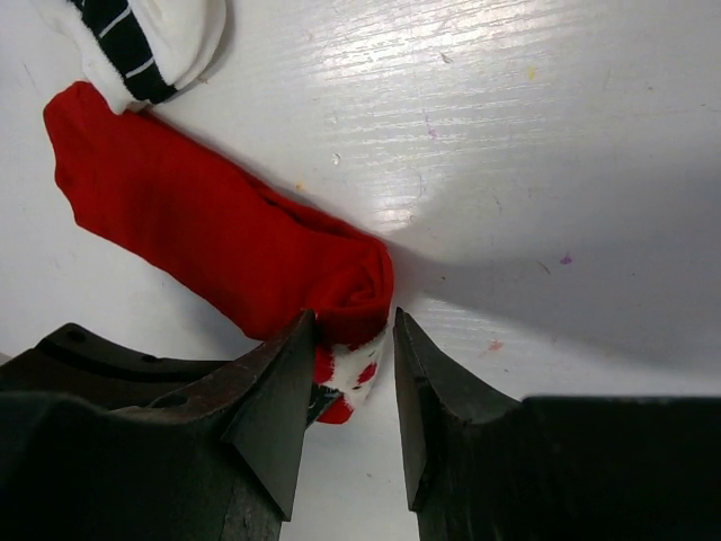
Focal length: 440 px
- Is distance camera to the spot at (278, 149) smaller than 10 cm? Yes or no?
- No
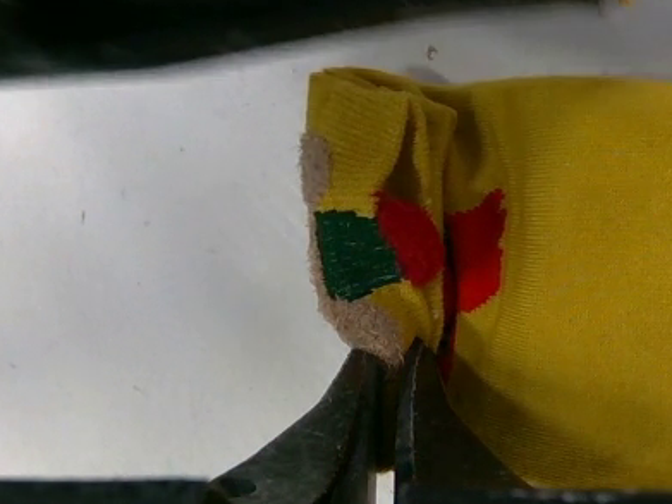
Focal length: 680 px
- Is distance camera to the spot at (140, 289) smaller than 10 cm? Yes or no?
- No
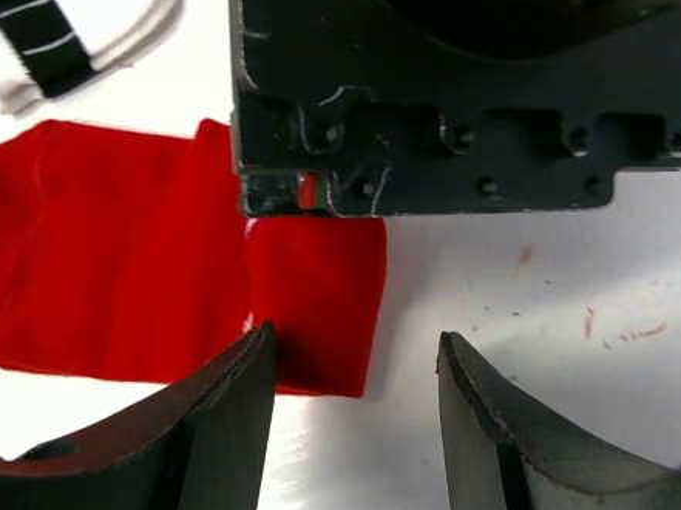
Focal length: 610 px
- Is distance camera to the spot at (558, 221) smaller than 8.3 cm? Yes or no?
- No
